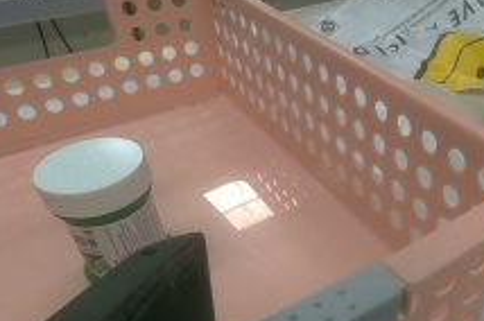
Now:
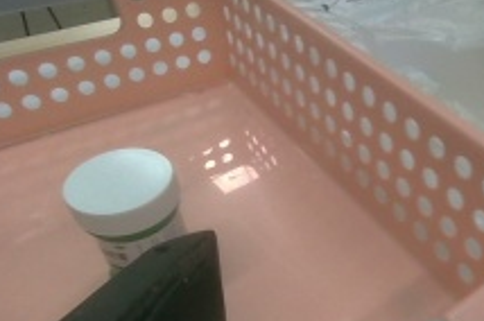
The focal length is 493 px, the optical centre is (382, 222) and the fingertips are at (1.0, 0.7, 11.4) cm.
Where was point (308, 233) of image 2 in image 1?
[288, 229]
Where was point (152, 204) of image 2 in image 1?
[120, 184]
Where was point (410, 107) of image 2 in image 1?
[378, 89]
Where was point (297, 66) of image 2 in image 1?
[278, 67]
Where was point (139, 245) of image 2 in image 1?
[107, 229]
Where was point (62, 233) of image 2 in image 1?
[42, 231]
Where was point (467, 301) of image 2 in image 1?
[408, 248]
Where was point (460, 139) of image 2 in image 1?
[424, 113]
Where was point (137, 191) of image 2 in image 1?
[105, 173]
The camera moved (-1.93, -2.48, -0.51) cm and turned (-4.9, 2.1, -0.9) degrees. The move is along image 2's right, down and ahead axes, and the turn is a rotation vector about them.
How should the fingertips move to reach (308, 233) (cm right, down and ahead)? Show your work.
Match in image 1: (288, 229)
Lens distortion: small
Without the rotation = (288, 229) rotated by (4.9, -2.1, 0.9) degrees = (269, 185)
Parallax in y = 185 - 233 = -48 px
Pixels from centre = 185 - 222 = -37 px
Depth = (focal length * move down - pixels from centre * move ahead) / parallax = (493 * (-2.48) - (-37) * (-0.51)) / (-48) = (-1222.64 - 18.87) / (-48) = -1241.51 / (-48) = 25.9 cm
Right of the camera = (x - centre x) * depth / focal length = (308 - 382) * 25.9 / 493 = -3.9 cm
Down from the camera = (y - centre y) * depth / focal length = (233 - 222) * 25.9 / 493 = 0.6 cm
Offset = (right, down, depth) - fingertips = (-3.9, 0.6, 25.9) - (1.0, 0.7, 11.4) = (-4.9, -0.1, 14.5) cm
Is that point where the fingertips would close? no
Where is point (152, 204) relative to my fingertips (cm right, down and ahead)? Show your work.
Match in image 1: (120, 184)
Lens distortion: small
Without the rotation = (120, 184) rotated by (4.9, -2.1, 0.9) degrees = (94, 136)
Parallax in y = 136 - 204 = -68 px
Pixels from centre = 136 - 222 = -86 px
Depth = (focal length * move down - pixels from centre * move ahead) / parallax = (493 * (-2.48) - (-86) * (-0.51)) / (-68) = (-1222.64 - 43.86) / (-68) = -1266.5 / (-68) = 18.6 cm
Right of the camera = (x - centre x) * depth / focal length = (152 - 382) * 18.6 / 493 = -8.7 cm
Down from the camera = (y - centre y) * depth / focal length = (204 - 222) * 18.6 / 493 = -0.7 cm
Offset = (right, down, depth) - fingertips = (-8.7, -0.7, 18.6) - (1.0, 0.7, 11.4) = (-9.7, -1.4, 7.2) cm
Is that point where the fingertips would close? no
